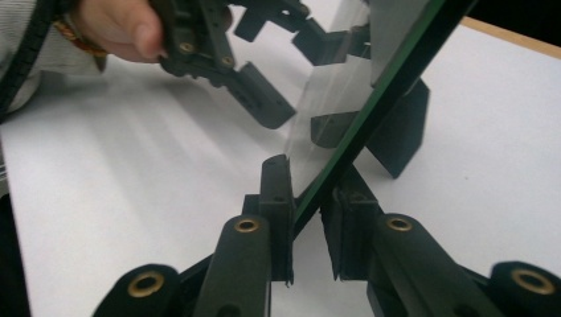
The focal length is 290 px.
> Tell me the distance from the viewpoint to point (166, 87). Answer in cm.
about 27.3 cm
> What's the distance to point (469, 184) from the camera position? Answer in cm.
about 19.9 cm
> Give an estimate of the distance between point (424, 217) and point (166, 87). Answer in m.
about 0.243 m
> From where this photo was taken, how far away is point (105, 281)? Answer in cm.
about 15.1 cm
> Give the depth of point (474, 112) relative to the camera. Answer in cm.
about 25.4 cm
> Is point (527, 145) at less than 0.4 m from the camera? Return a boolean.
true
